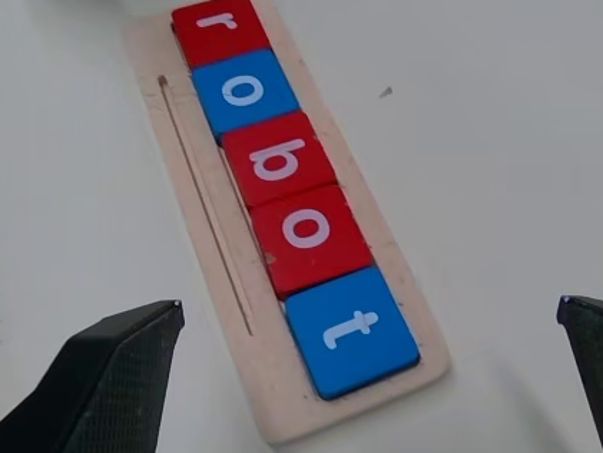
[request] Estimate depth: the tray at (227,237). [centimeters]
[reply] 18.3 centimeters.
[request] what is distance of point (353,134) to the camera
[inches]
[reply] 8.1 inches.
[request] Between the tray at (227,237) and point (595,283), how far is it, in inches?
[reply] 4.8 inches.
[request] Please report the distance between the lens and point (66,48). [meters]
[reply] 0.222 meters.
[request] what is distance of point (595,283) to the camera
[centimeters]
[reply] 18.3 centimeters.
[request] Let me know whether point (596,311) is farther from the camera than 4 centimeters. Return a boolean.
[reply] True
